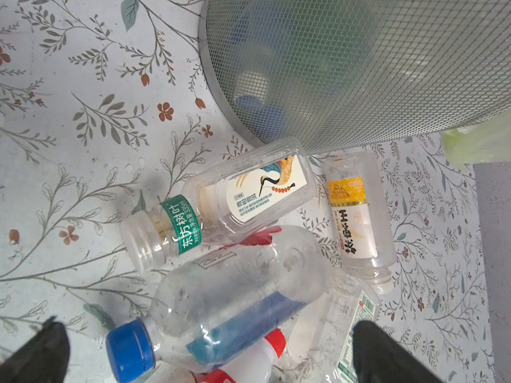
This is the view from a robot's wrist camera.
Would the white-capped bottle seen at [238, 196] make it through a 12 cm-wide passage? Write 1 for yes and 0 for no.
1

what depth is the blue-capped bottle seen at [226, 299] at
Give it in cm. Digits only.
20.3

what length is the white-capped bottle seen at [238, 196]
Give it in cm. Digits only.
16.0

